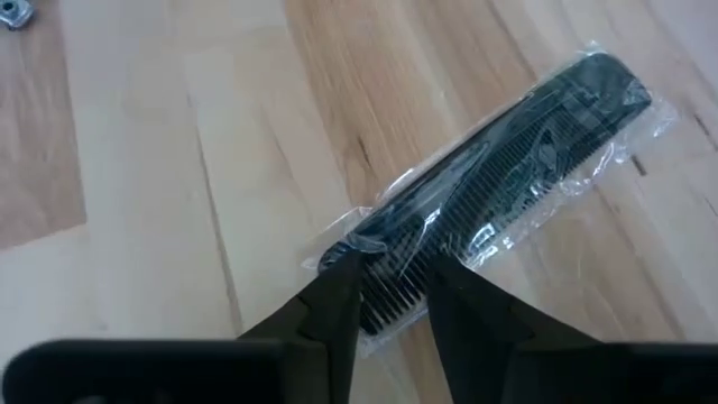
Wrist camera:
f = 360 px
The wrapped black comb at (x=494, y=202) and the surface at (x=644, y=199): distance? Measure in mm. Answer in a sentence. The real-world distance between the wrapped black comb at (x=494, y=202) and the surface at (x=644, y=199) is approximately 48 mm.
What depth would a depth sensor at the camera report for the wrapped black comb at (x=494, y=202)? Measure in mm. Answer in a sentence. From the viewpoint of this photo, the wrapped black comb at (x=494, y=202) is 107 mm away.
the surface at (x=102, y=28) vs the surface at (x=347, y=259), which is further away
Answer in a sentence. Of the pair the surface at (x=102, y=28) and the surface at (x=347, y=259), the one farther out is the surface at (x=102, y=28).
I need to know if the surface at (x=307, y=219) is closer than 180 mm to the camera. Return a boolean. True
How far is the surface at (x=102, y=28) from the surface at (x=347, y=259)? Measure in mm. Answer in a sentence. The real-world distance between the surface at (x=102, y=28) and the surface at (x=347, y=259) is approximately 127 mm.
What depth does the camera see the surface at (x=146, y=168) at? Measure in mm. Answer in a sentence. Along the camera's viewing axis, the surface at (x=146, y=168) is 119 mm out.
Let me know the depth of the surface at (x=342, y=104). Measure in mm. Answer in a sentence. From the viewpoint of this photo, the surface at (x=342, y=104) is 122 mm away.
